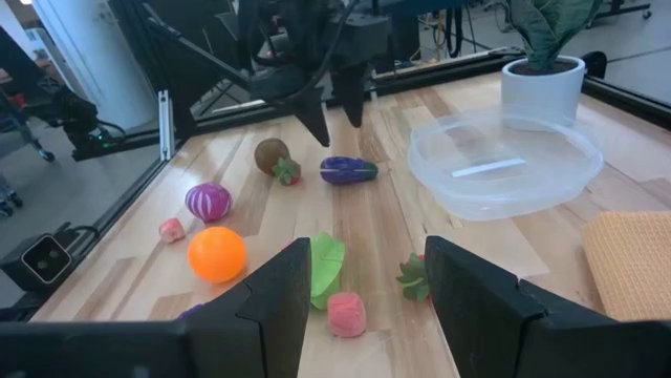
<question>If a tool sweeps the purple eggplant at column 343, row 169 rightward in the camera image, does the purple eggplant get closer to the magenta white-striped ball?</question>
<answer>no</answer>
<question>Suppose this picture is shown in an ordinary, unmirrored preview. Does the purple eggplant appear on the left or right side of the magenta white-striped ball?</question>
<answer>right</answer>
